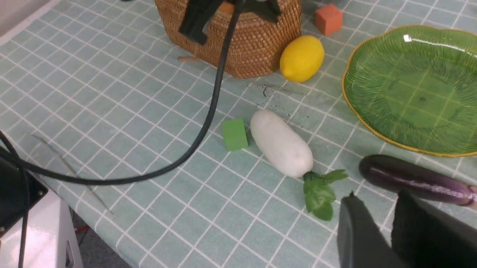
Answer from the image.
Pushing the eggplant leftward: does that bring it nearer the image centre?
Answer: Yes
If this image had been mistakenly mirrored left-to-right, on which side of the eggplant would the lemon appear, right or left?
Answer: Right
